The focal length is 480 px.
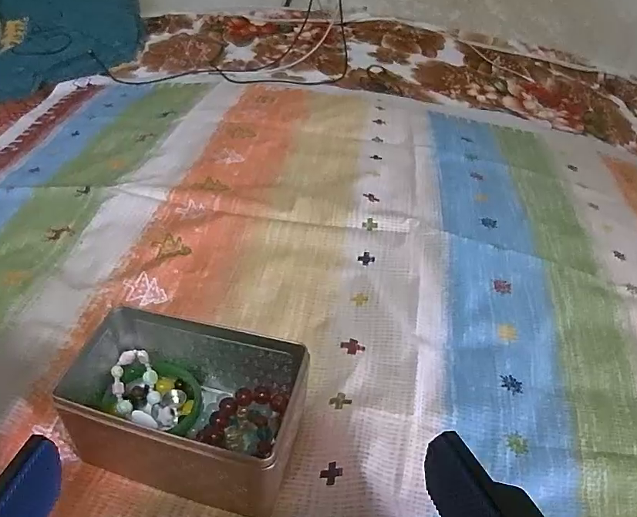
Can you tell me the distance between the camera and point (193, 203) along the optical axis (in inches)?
20.53

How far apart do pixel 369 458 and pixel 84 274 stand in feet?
1.012

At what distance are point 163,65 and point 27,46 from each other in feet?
1.094

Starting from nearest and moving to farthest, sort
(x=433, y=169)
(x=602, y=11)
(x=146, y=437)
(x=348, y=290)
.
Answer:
1. (x=146, y=437)
2. (x=348, y=290)
3. (x=433, y=169)
4. (x=602, y=11)

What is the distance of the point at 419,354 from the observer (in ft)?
1.226

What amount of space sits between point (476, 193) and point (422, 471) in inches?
15.70

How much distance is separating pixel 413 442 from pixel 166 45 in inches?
39.49

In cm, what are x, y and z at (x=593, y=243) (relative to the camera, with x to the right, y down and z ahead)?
(35.1, -2.8, 53.2)

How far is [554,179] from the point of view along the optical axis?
0.653m

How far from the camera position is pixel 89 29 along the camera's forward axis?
920mm

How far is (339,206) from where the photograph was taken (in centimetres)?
53.1

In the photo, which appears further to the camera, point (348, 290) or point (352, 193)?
point (352, 193)

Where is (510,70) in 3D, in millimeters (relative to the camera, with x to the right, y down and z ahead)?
(430, -419, 930)

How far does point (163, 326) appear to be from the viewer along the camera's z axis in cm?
30.9

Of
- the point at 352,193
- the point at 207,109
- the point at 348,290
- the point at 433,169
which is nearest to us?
the point at 348,290

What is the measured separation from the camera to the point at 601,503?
0.896 feet

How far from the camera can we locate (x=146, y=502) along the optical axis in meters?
0.251

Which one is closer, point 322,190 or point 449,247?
point 449,247

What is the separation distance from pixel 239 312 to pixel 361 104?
0.512 m

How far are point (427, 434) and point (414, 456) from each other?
0.022m

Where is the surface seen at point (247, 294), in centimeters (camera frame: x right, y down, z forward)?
(-6.3, 3.2, 41.7)

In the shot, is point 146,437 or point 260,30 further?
point 260,30

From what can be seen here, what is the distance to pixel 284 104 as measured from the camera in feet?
2.463
